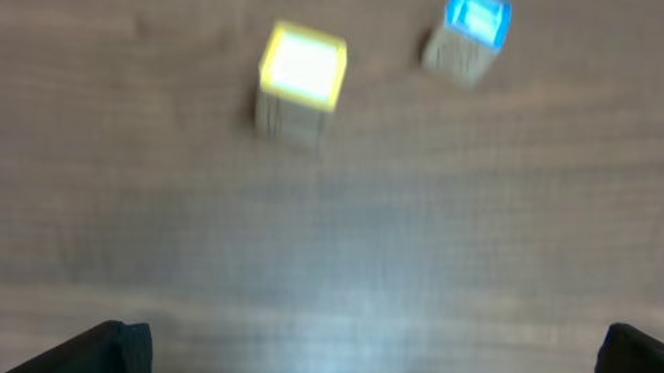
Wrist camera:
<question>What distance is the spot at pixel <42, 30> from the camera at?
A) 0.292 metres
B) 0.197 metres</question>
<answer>B)</answer>
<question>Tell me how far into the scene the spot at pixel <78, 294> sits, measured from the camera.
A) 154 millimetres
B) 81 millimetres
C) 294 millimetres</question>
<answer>A)</answer>
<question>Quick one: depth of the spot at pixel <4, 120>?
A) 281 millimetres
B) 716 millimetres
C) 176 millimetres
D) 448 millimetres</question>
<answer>C)</answer>
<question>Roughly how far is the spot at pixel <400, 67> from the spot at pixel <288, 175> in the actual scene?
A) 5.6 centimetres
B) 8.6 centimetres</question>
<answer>B)</answer>
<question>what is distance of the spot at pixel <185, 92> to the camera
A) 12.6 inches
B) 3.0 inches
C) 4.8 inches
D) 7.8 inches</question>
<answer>D)</answer>
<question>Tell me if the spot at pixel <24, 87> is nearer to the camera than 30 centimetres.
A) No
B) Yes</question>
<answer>B)</answer>
